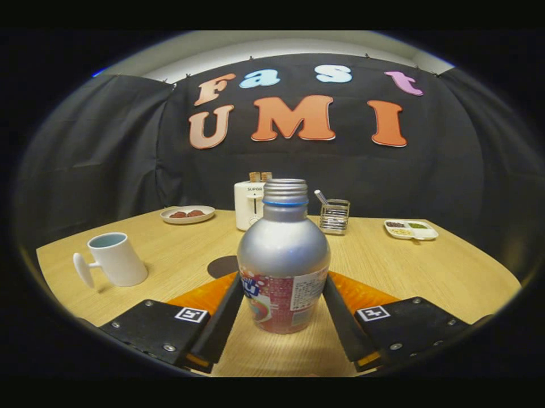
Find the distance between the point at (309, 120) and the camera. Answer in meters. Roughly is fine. 0.70m
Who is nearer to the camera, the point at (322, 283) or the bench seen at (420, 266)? the point at (322, 283)
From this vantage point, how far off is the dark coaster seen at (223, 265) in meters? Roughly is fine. 0.30m
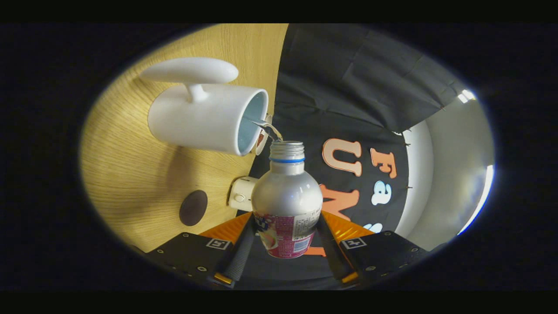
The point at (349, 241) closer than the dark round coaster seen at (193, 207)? yep
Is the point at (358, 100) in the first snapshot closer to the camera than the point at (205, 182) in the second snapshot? nope
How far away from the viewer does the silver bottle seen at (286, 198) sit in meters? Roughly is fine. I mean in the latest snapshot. 0.10m
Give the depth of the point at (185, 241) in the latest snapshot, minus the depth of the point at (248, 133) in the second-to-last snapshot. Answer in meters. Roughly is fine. -0.72m
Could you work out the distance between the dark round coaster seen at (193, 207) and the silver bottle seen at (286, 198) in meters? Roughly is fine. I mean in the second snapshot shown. 0.22m
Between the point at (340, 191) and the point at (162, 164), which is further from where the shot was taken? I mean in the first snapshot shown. the point at (162, 164)
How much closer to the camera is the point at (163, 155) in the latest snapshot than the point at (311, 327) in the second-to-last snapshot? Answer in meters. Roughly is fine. 0.03m
